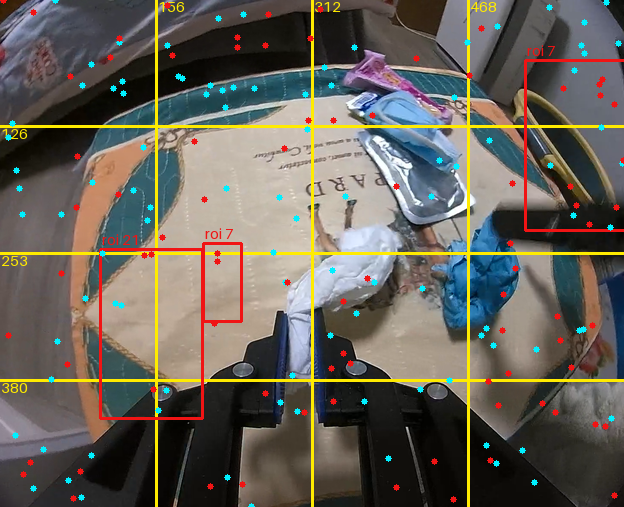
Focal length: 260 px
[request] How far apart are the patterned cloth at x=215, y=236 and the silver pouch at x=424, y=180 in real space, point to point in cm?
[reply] about 15.7 centimetres
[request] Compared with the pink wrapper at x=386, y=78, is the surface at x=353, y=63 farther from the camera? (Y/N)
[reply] Y
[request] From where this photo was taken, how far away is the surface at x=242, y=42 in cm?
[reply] about 38.0 centimetres
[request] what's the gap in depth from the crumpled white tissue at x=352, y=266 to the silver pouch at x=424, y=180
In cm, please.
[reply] about 5.1 centimetres
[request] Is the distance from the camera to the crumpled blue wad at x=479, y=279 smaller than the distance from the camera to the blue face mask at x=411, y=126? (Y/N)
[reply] Y
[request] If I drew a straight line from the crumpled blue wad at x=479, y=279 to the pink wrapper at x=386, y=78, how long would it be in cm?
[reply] about 21.9 centimetres
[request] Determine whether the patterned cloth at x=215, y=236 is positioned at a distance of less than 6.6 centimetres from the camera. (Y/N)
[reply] N
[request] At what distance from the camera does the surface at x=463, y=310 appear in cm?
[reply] about 13.9 centimetres
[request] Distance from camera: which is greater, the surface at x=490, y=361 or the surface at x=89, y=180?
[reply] the surface at x=89, y=180
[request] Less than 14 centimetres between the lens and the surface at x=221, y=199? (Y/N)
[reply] N
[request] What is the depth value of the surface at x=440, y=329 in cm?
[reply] about 15.0 centimetres
